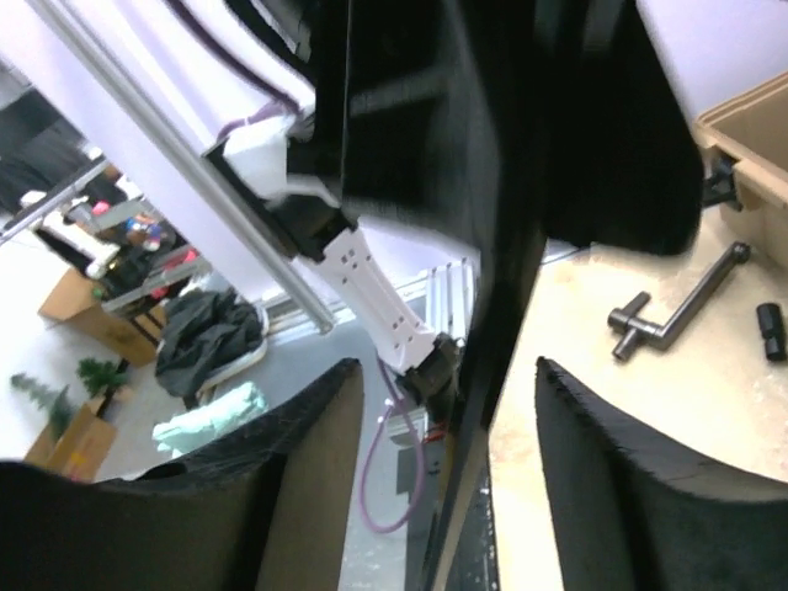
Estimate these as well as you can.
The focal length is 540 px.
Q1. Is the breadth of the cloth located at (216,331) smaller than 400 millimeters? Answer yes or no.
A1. Yes

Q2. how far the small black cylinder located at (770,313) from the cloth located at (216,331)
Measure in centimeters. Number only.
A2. 87.4

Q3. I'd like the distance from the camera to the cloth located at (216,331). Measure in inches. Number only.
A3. 38.0

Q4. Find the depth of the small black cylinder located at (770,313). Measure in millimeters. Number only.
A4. 626

